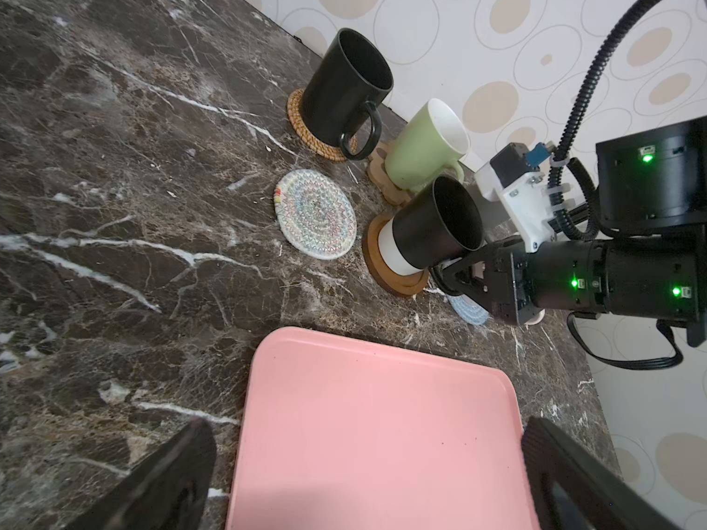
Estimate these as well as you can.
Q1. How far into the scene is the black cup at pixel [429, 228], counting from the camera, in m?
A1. About 0.324m.

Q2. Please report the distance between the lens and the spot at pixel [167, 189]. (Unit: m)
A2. About 0.279m.

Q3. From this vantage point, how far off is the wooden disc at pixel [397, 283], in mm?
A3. About 388mm.

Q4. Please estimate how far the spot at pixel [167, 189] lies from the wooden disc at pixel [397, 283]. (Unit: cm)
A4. About 25.6cm.

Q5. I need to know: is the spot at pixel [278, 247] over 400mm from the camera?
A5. Nope.

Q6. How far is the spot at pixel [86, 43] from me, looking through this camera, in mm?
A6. About 285mm.

